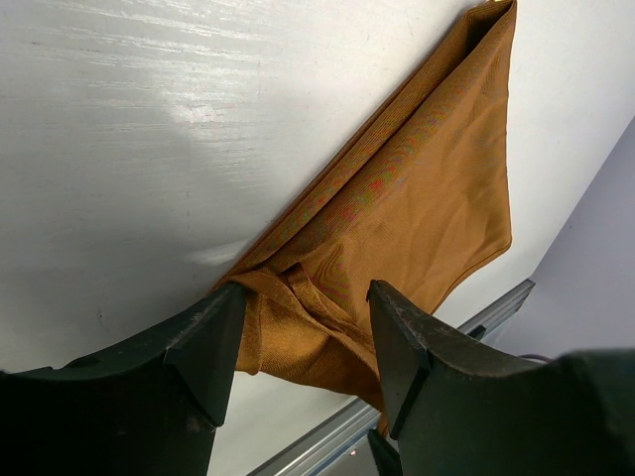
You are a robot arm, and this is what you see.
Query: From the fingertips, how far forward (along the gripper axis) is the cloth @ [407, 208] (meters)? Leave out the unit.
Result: 0.061
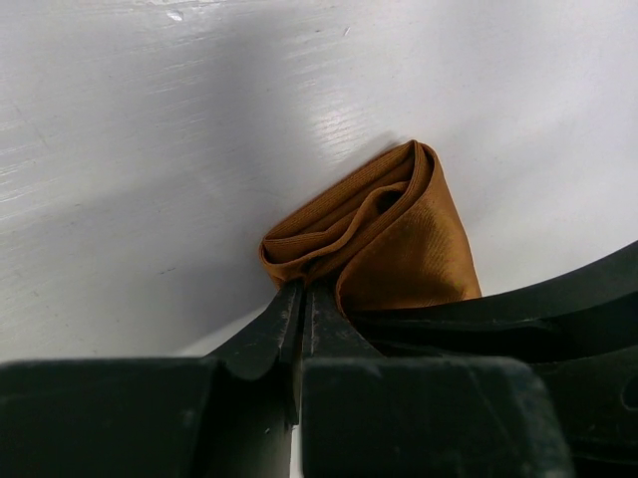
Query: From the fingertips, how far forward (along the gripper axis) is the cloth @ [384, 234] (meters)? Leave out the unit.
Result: 0.010
